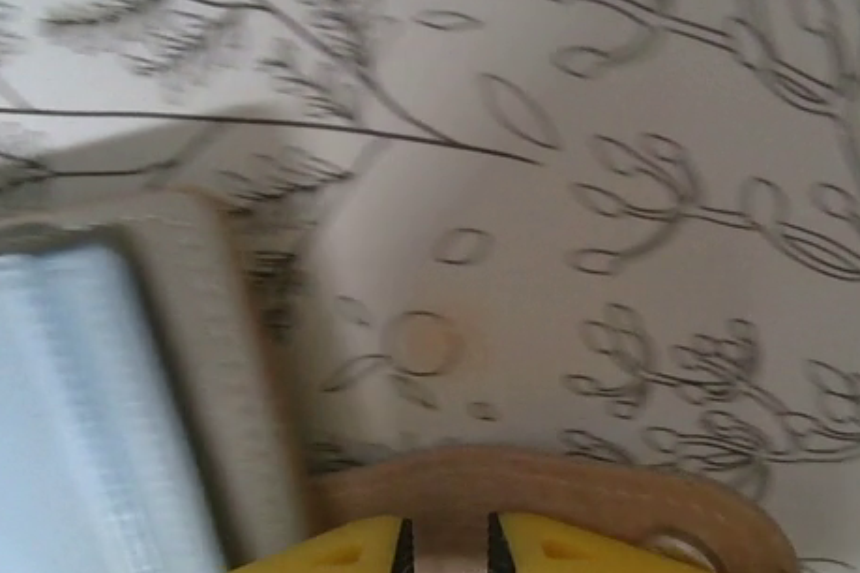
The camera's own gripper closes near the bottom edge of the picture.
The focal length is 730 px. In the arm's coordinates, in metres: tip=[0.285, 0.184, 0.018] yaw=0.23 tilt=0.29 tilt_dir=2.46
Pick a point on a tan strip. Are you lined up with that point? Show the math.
Tan strip: pixel (446, 485)
Where the gripper would land: (455, 532)
Offset right in the image ~ 0.000 m
Offset up in the image ~ 0.007 m
Image right, in the arm's axes = (cos(yaw), sin(yaw)) = (cos(0.23), sin(0.23)) = (0.974, 0.228)
Image up, in the arm's axes = (-sin(yaw), cos(yaw)) = (-0.228, 0.974)
Move = offset right * image right + offset up * image up = 0.000 * (0.974, 0.228) + 0.007 * (-0.228, 0.974) = (-0.002, 0.007) m
Target = tip + move = (0.285, 0.184) + (-0.002, 0.007) = (0.283, 0.191) m
Distance to move = sqrt((-0.002)**2 + 0.007**2) = 0.007 m
Lined up (within 0.02 m)? 0.007 < 0.02, so yes
